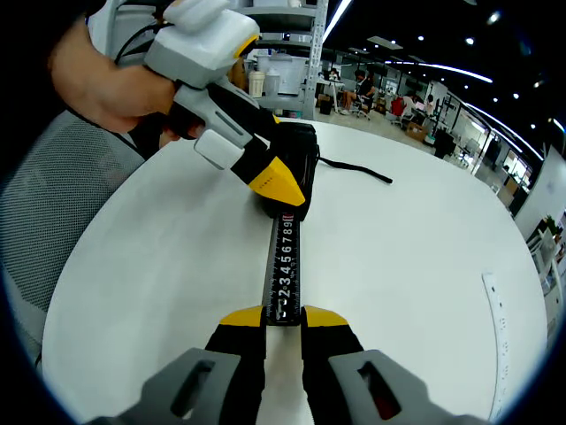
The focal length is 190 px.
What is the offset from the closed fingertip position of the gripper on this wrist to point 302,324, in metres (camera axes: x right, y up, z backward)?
(0.005, 0.003, 0.033)

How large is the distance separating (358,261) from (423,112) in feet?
17.11

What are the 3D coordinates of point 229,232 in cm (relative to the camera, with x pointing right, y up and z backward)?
(-5.5, -1.4, -17.5)

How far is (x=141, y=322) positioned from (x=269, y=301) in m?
0.11

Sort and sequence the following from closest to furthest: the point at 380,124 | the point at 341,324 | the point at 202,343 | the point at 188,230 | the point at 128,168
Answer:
the point at 341,324 → the point at 202,343 → the point at 188,230 → the point at 128,168 → the point at 380,124

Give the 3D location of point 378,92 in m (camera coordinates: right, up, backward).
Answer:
(2.704, 3.648, -4.033)

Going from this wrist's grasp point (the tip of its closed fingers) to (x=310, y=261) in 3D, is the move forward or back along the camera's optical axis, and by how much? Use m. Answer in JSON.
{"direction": "forward", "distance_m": 0.035}

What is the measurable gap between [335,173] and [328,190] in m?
0.05

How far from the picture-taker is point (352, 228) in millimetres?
193

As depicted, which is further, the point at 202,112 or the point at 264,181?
the point at 264,181

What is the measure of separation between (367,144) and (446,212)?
0.23 metres

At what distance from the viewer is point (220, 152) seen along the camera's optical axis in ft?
0.36

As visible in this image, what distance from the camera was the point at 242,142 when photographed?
0.11 metres

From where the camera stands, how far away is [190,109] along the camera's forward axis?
92 millimetres

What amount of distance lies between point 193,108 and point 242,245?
0.396 ft

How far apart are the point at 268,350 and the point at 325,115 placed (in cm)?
390.1

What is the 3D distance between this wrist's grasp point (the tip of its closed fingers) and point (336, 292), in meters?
0.04

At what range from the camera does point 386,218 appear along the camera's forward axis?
0.21 meters

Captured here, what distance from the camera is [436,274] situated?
154 mm

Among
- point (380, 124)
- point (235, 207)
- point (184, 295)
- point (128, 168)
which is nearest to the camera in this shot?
point (184, 295)

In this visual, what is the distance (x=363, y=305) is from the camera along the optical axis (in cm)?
13.3

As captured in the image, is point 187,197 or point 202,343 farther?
point 187,197

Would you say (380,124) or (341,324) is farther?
(380,124)

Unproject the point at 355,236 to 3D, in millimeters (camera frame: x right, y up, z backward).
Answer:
(72, -19, -185)

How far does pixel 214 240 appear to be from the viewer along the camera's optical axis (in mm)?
167

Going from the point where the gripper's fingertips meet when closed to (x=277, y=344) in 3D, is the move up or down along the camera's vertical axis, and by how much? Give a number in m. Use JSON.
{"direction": "down", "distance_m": 0.026}

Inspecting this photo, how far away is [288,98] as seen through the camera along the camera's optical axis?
0.89 m
